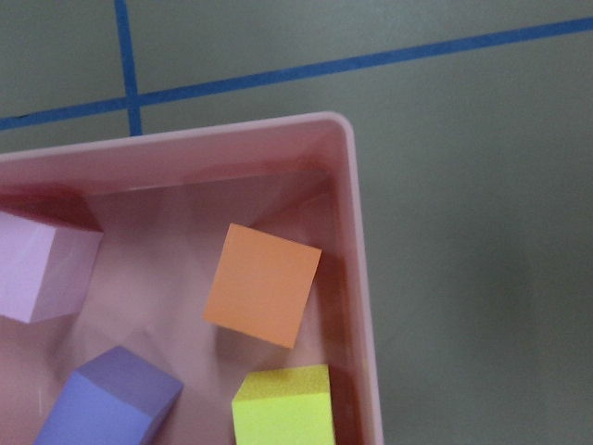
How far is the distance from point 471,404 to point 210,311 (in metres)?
0.207

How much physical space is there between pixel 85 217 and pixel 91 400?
14.1 cm

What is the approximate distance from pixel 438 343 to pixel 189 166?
0.224m

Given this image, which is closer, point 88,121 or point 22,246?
point 22,246

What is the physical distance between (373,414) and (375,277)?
12.1 centimetres

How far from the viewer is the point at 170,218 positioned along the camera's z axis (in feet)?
1.100

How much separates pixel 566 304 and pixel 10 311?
392mm

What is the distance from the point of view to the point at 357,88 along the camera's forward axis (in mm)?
337

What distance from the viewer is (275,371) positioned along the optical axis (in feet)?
1.048

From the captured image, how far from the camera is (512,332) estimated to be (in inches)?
12.56

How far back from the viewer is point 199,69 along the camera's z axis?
346 millimetres

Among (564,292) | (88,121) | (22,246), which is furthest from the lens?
(88,121)

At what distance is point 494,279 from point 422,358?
8.1cm

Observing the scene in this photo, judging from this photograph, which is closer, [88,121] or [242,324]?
[242,324]

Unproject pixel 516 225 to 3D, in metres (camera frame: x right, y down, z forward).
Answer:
(0.166, 0.004, 0.323)

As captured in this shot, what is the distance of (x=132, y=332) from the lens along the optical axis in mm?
332

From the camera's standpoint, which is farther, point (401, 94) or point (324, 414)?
point (401, 94)

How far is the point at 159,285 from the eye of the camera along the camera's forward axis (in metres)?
0.333

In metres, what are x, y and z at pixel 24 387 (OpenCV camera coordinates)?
(-0.215, 0.131, 0.336)

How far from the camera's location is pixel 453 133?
33.0 centimetres

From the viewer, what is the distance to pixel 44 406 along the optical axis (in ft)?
1.096

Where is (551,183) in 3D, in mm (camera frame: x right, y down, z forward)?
(193, -29, 323)

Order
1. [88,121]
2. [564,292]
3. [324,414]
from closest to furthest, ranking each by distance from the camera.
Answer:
[324,414] < [564,292] < [88,121]
